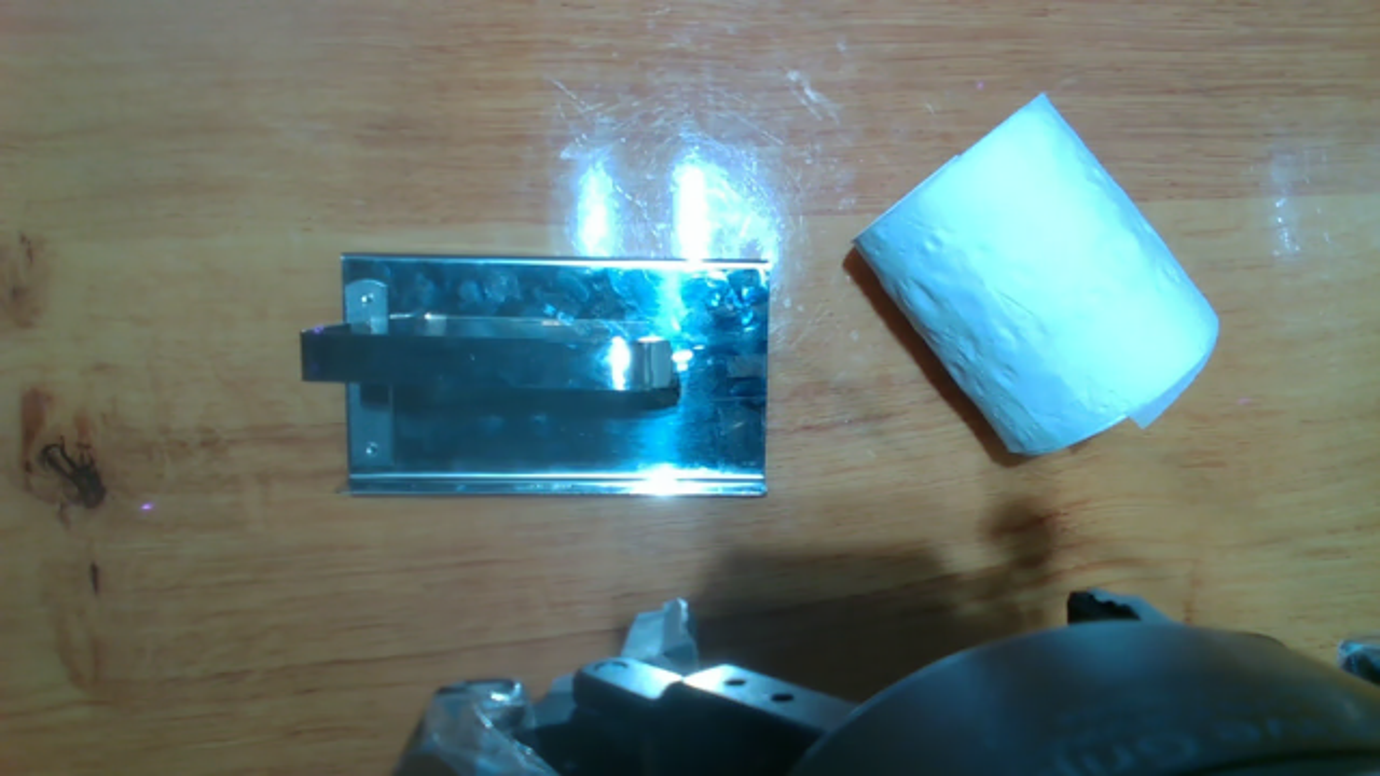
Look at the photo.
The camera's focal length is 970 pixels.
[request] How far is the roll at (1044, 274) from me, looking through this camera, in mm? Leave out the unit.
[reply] 339
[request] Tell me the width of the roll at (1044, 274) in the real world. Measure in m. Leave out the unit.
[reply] 0.117
